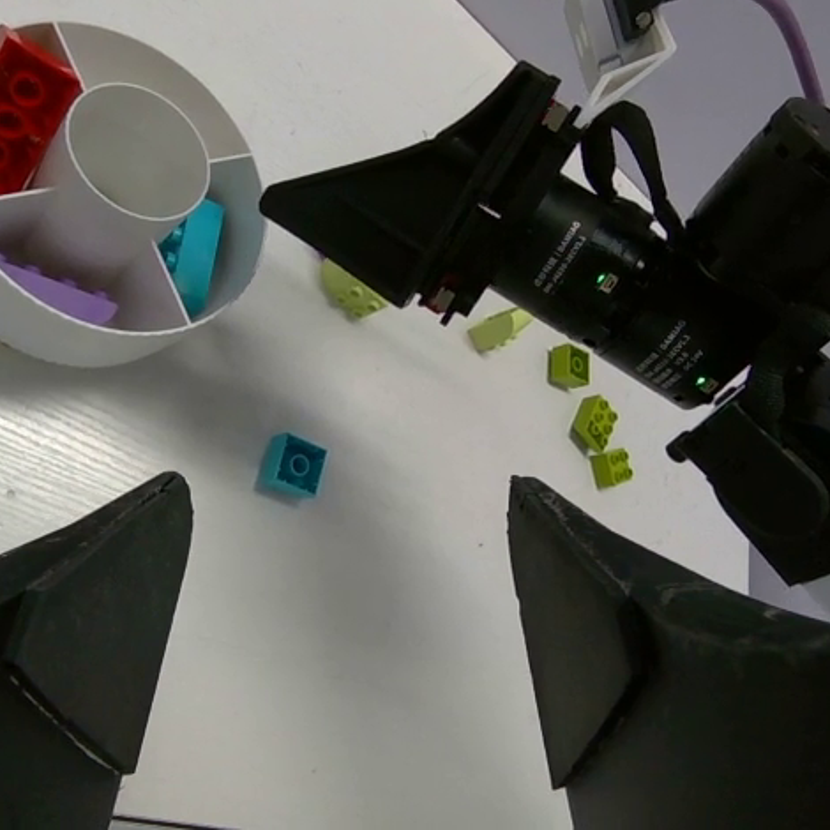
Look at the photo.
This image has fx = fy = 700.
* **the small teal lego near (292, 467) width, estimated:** 37 mm
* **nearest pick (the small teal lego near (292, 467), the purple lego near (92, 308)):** the purple lego
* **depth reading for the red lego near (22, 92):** 291 mm
